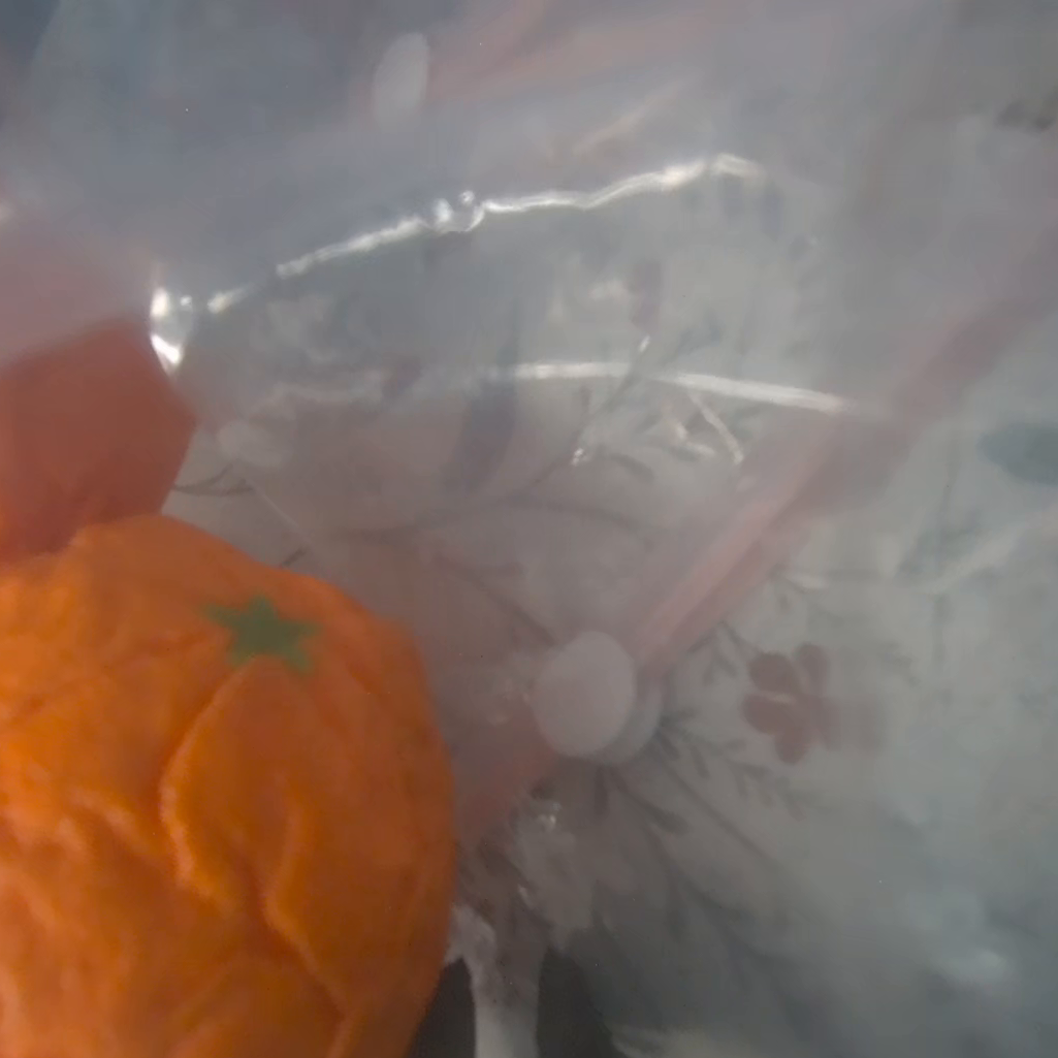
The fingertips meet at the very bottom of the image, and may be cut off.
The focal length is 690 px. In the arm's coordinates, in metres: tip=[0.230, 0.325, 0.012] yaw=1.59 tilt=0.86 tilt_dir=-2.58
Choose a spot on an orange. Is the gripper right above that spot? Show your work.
Orange: pixel (60, 952)
Spot straight below the gripper: (520, 1004)
Offset right in the picture ~ -0.013 m
Offset up in the picture ~ 0.014 m
Picture right, in the arm's axes = (cos(yaw), sin(yaw)) = (cos(1.59), sin(1.59)) = (-0.019, 1.000)
Picture up, in the arm's axes = (-sin(yaw), cos(yaw)) = (-1.000, -0.019)
Move = offset right * picture right + offset up * picture up = -0.013 * (-0.019, 1.000) + 0.014 * (-1.000, -0.019) = (-0.014, -0.013) m
Target = tip + move = (0.230, 0.325) + (-0.014, -0.013) = (0.216, 0.312) m
Length of the move = sqrt((-0.014)**2 + (-0.013)**2) = 0.019 m
Lined up (within 0.02 m)? 0.019 < 0.02, so yes
